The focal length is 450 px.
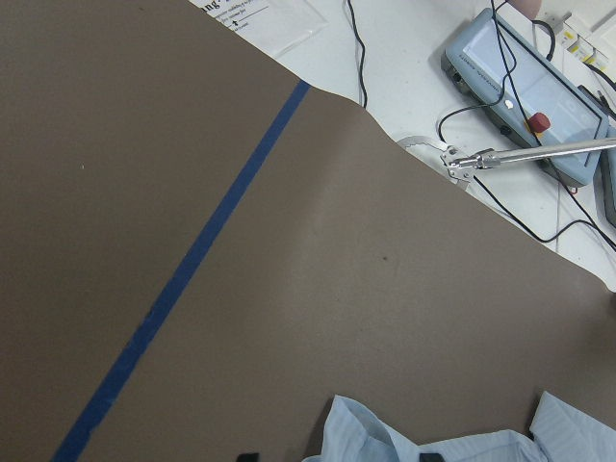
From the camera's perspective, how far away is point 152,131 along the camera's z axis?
0.978 ft

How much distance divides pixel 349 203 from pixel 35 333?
221mm

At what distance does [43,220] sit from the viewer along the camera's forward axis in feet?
0.801

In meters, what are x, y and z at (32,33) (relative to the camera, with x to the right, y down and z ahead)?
(-0.181, -0.131, 0.291)

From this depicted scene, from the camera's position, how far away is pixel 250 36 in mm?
531

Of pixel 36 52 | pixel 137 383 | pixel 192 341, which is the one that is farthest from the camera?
pixel 36 52

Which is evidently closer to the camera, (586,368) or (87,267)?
(87,267)

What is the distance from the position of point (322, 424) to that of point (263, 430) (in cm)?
3.7

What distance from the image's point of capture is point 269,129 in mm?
344

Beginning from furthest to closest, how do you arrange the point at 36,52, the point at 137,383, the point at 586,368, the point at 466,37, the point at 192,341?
the point at 466,37 → the point at 586,368 → the point at 36,52 → the point at 192,341 → the point at 137,383

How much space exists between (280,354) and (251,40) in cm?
39.8

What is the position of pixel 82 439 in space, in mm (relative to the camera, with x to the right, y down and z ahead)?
(-106, 97, 210)

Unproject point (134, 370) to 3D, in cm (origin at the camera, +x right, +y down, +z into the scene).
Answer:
(-9.0, 7.1, 23.2)

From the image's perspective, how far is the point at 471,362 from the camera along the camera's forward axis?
1.086 feet

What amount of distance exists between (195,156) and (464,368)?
0.243 metres

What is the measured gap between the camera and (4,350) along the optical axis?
21.1 centimetres

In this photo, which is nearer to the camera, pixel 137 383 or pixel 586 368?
pixel 137 383

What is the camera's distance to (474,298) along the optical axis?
0.360 m

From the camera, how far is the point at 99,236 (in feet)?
0.832

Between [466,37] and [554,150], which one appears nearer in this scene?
[554,150]

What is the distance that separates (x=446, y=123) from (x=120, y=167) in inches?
19.12

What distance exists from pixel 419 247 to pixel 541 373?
0.140m

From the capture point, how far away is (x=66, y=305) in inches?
9.10
